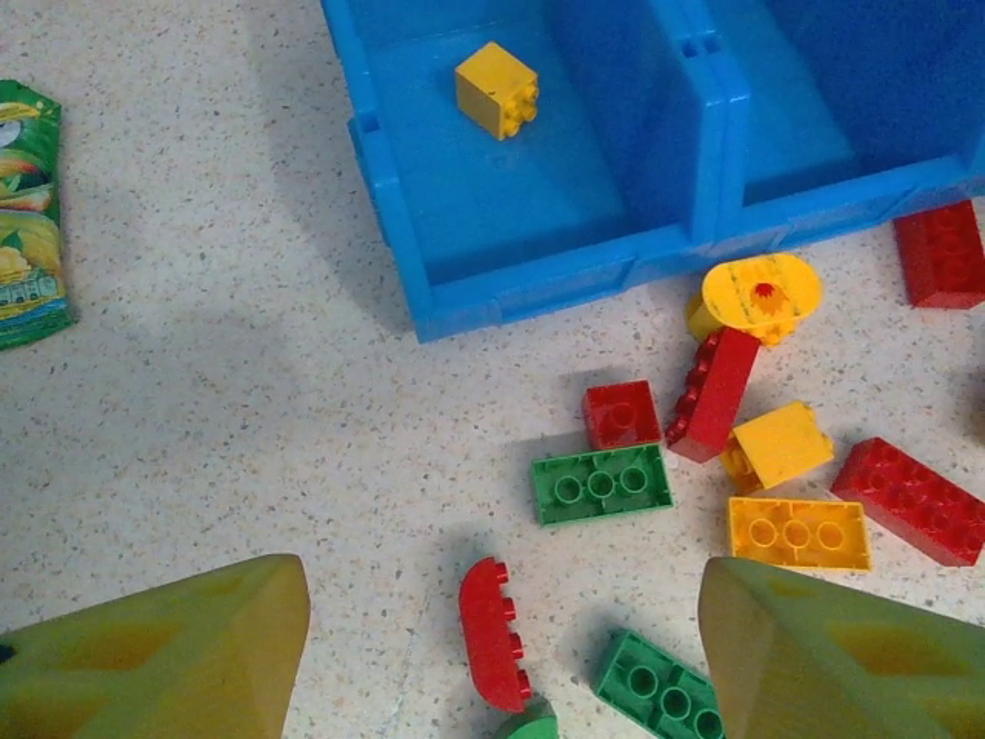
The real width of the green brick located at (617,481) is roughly 1.2 in.
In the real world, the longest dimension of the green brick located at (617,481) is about 2.5 in.
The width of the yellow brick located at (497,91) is 2.1 in.
